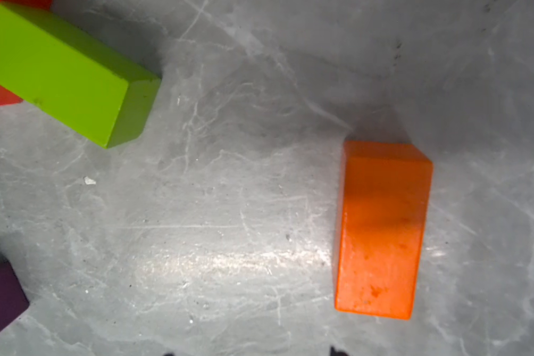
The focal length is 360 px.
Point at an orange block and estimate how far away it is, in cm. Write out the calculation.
Location: (385, 172)
Edges: (337, 225), (423, 233)
Size in pixels = sqrt((423 - 337)^2 + (233 - 225)^2) = 86 px
Actual size: about 3.1 cm
Depth = focal length * actual size / size in pixels = 360 * 3.1 / 86 = 13.0 cm
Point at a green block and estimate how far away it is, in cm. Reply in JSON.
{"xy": [45, 59], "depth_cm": 14.1}
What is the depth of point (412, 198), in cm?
12.8
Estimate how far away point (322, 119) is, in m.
0.156
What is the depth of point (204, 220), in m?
0.178
